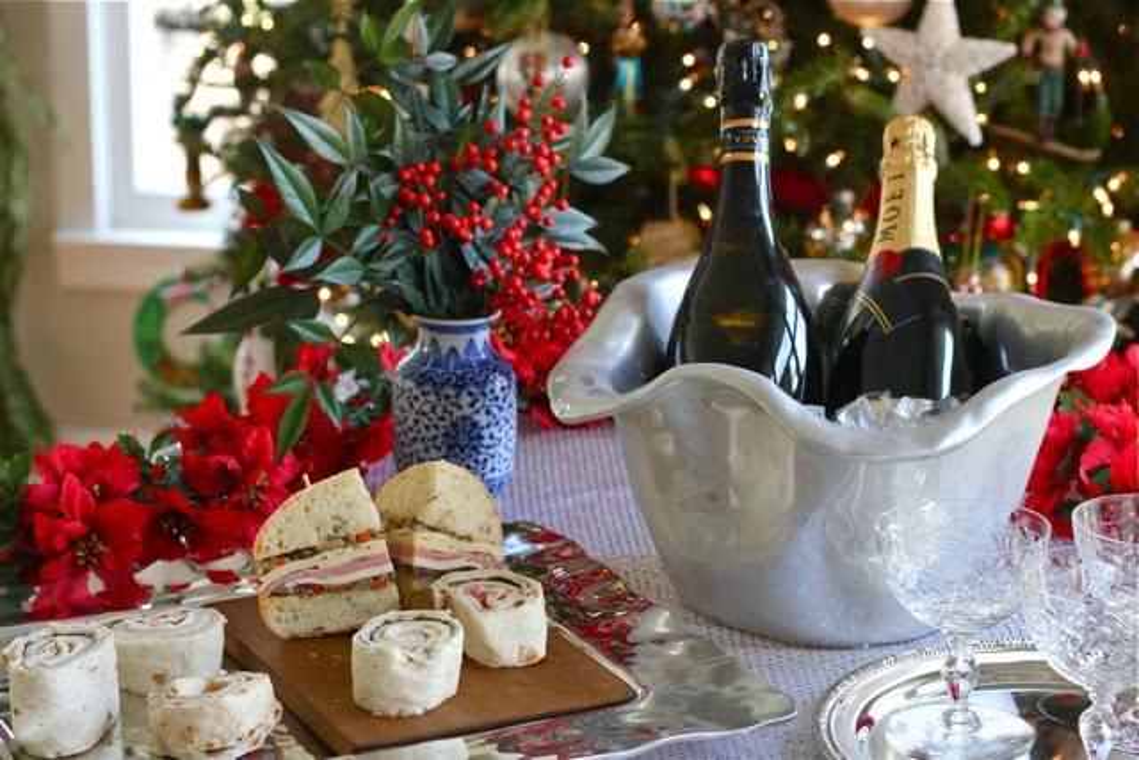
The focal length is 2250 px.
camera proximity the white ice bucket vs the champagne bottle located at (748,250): the white ice bucket
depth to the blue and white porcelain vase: 1.43 m
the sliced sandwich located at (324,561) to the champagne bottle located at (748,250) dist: 0.31 m
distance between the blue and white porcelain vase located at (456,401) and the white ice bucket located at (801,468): 0.34 m
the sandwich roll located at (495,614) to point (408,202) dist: 0.33 m
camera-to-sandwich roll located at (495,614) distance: 1.17 m
